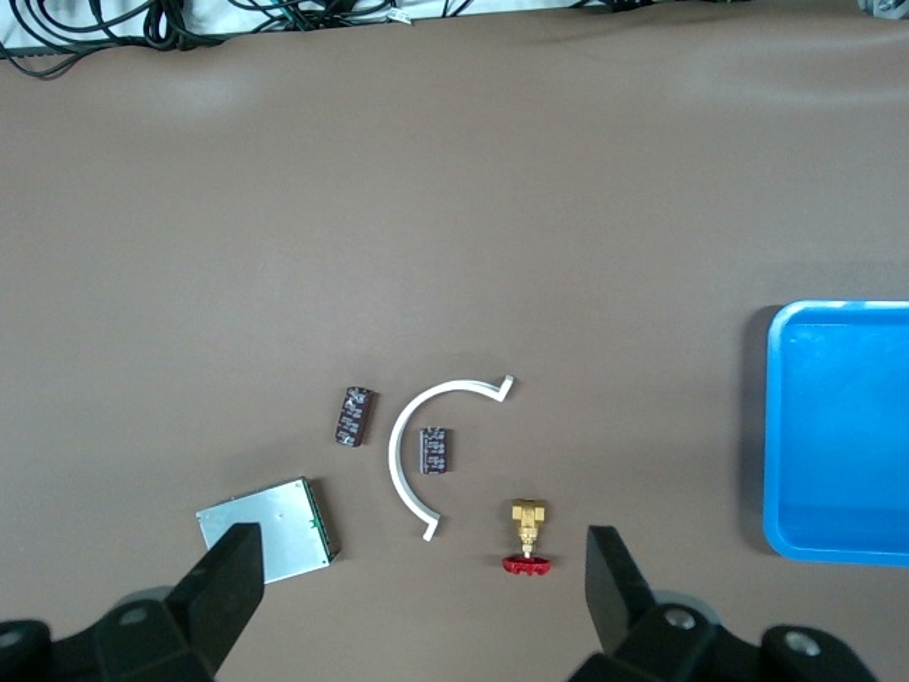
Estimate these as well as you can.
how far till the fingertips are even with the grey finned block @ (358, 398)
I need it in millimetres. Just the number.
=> 435
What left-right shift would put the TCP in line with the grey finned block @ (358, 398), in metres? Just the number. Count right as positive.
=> -0.100
